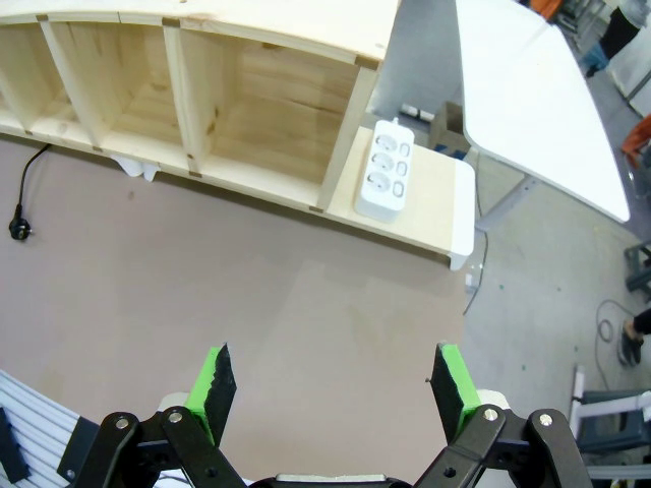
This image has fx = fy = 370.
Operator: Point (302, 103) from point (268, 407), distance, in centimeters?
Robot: 48.1 centimeters.
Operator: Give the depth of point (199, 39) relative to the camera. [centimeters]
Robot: 34.5 centimeters.
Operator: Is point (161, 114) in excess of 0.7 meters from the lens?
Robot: No.
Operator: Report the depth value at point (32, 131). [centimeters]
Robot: 49.1 centimeters.
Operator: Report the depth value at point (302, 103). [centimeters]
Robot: 58.7 centimeters.
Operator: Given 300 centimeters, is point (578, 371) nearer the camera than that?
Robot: Yes.
